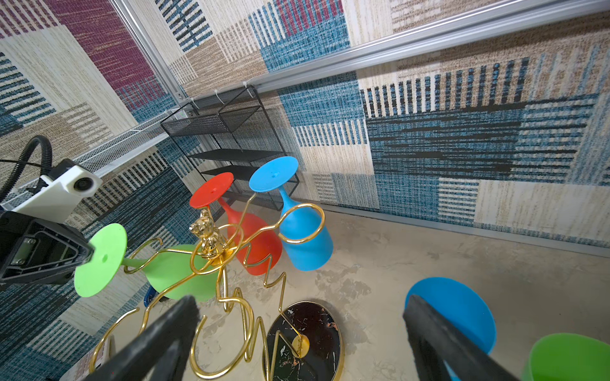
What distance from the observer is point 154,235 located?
2.464 feet

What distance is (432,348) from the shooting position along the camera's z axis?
0.077 m

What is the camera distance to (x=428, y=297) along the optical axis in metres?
0.275

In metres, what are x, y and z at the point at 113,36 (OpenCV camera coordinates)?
(-0.550, -0.415, 0.627)

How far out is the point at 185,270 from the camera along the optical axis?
30.5cm

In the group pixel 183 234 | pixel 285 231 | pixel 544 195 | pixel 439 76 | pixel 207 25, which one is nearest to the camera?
pixel 285 231

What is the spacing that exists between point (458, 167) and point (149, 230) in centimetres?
91.4

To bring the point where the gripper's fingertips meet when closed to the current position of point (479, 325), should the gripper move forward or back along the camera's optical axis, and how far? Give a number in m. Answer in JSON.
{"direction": "forward", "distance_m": 0.144}

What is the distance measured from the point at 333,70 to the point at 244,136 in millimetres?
436

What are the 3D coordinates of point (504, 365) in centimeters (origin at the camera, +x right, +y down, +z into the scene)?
(29.0, 23.7, 30.6)

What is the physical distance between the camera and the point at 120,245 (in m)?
0.241

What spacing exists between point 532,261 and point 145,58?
1.098m

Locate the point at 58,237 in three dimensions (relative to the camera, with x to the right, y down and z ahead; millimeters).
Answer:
(-289, 55, 254)

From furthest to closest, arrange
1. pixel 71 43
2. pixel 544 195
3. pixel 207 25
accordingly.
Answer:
1. pixel 71 43
2. pixel 207 25
3. pixel 544 195

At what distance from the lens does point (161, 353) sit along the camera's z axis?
0.072 meters

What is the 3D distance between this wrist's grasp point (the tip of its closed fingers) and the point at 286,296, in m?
0.453

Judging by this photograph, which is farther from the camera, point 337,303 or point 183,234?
point 183,234

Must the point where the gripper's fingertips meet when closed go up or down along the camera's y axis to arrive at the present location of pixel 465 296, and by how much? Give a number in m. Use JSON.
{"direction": "down", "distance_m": 0.069}

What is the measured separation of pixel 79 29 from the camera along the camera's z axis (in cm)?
57.2

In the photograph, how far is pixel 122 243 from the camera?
0.788ft

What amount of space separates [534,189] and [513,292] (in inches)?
6.99

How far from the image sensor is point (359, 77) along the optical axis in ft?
1.411

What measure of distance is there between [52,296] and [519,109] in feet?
3.632

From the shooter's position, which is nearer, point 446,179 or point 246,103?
point 446,179

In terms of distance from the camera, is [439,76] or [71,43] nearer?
[439,76]

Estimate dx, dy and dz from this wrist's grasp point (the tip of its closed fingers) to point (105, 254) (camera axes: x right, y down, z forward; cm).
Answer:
(-22.3, 2.1, 15.1)

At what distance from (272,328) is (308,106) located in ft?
1.560
